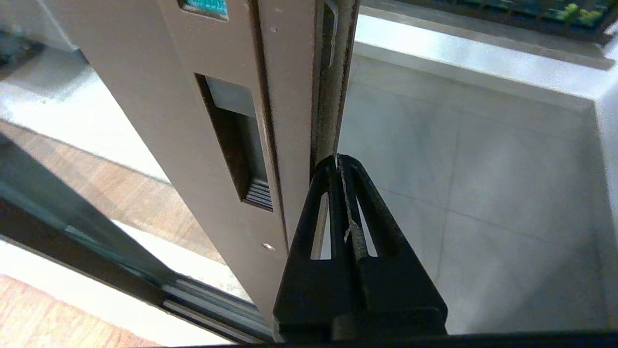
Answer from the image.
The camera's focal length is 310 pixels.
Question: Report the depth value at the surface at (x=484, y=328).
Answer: 1023 mm

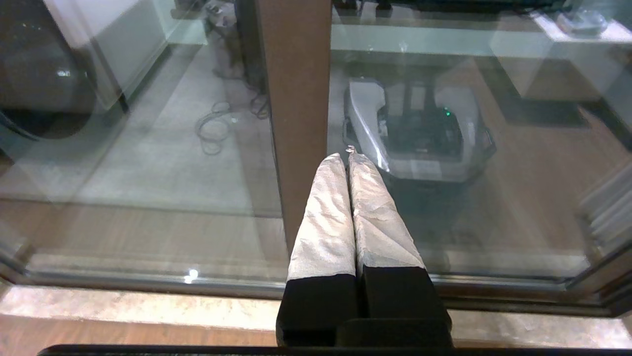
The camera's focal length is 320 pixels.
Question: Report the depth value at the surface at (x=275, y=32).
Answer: 159 mm

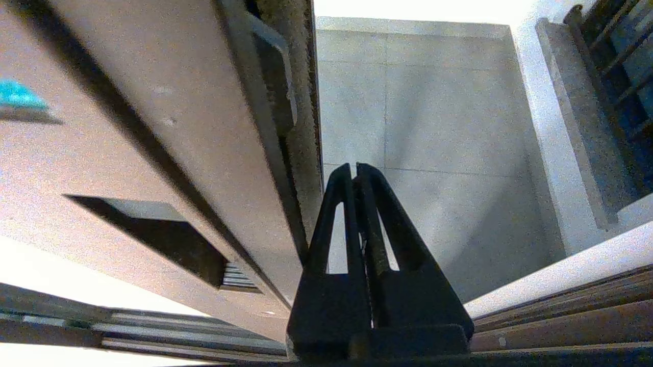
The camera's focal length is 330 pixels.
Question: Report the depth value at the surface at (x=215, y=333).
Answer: 978 mm

